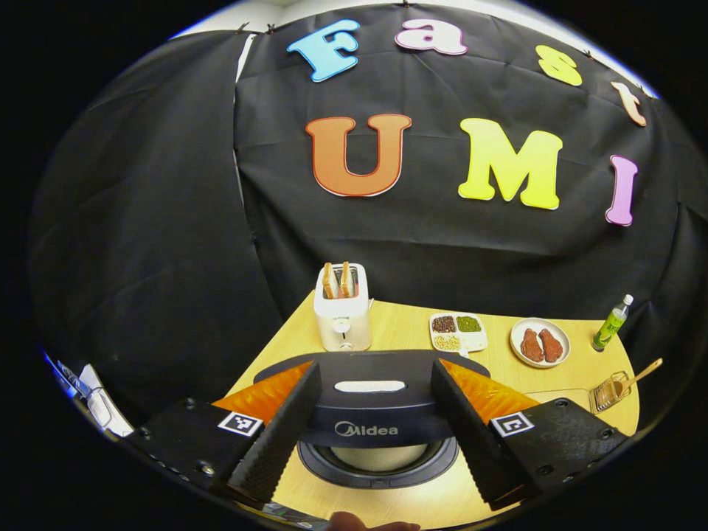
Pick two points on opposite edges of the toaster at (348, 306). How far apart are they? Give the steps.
Real size ~ 11.3 cm
Opposite edges: (313, 308), (369, 306)
Apparent size = sqrt((369 - 313)**2 + (308 - 306)**2) = 56 px
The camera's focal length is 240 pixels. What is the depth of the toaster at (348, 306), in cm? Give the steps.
Distance from the camera = focal length * real size / apparent size = 240 * 11.3 / 56 = 48.4 cm
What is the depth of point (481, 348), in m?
0.52
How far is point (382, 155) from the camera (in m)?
0.62
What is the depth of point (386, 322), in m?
0.64
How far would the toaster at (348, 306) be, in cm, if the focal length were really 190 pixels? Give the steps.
Distance from the camera = focal length * real size / apparent size = 190 * 11.3 / 56 = 38.3 cm
